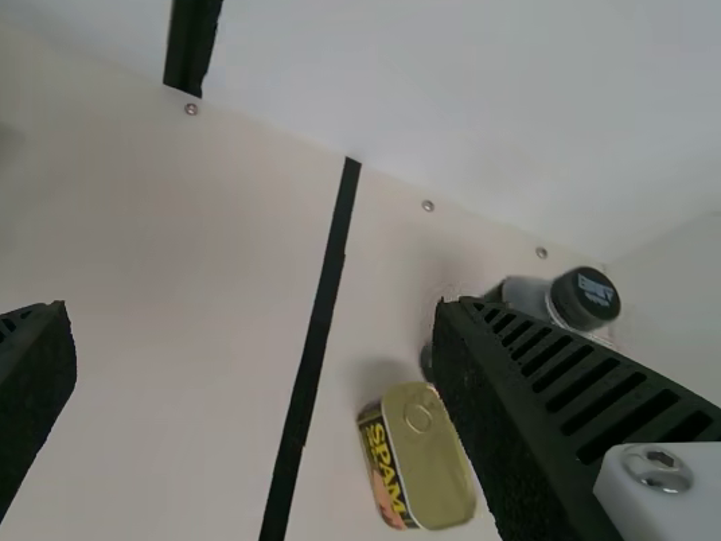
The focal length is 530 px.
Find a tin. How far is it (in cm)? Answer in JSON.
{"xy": [440, 448], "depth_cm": 37.8}
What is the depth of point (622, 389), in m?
0.079
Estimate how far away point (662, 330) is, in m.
0.498
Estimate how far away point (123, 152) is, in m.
0.462
